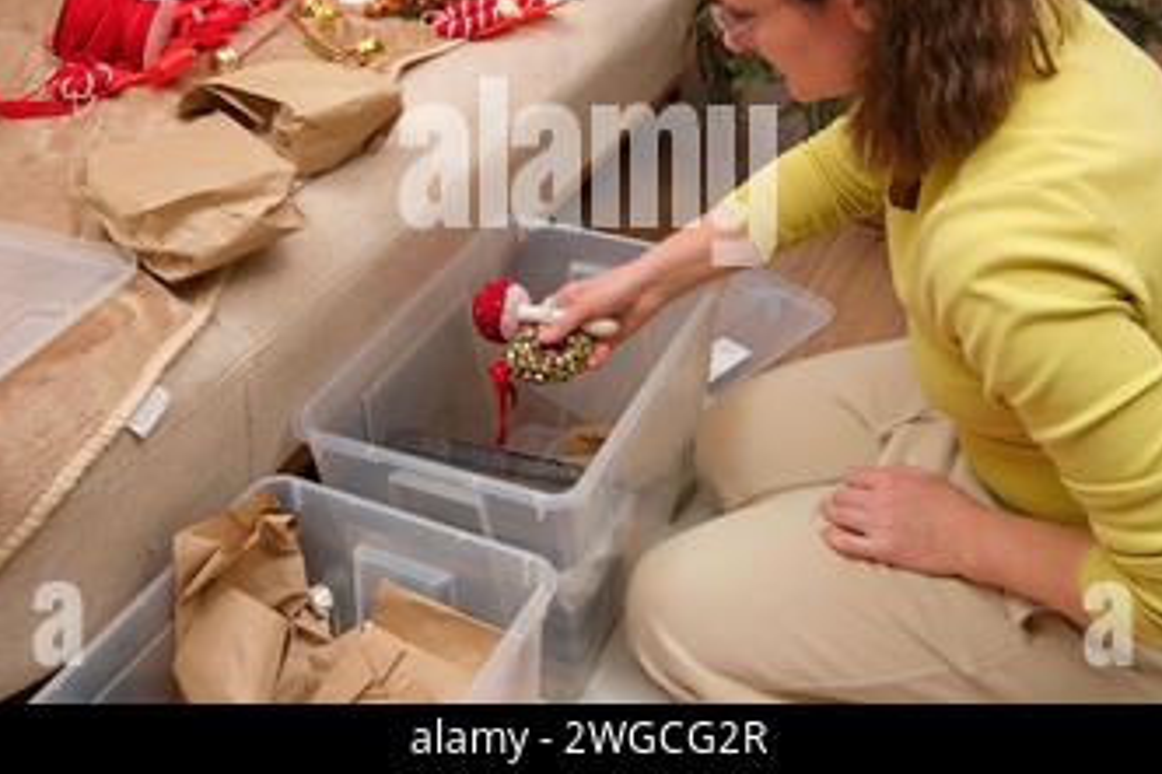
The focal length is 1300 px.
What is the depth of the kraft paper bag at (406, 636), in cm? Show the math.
Edges: (171, 636), (502, 636)
Actual size ≈ 27.8 cm
Size in pixels = 502 − 171 = 331 px
Distance from the camera = focal length × actual size ÷ size in pixels = 1300 × 27.8 ÷ 331 = 109.2 cm
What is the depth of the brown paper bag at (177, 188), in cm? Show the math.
Edges: (102, 231), (287, 159)
Actual size ≈ 18.5 cm
Size in pixels = √((287 − 102)² + (231 − 159)²) = 199 px
Distance from the camera = focal length × actual size ÷ size in pixels = 1300 × 18.5 ÷ 199 = 120.9 cm
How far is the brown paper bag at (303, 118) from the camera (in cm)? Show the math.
Edges: (183, 93), (383, 133)
Actual size ≈ 22.0 cm
Size in pixels = √((383 − 183)² + (133 − 93)²) = 204 px
Distance from the camera = focal length × actual size ÷ size in pixels = 1300 × 22.0 ÷ 204 = 140.2 cm
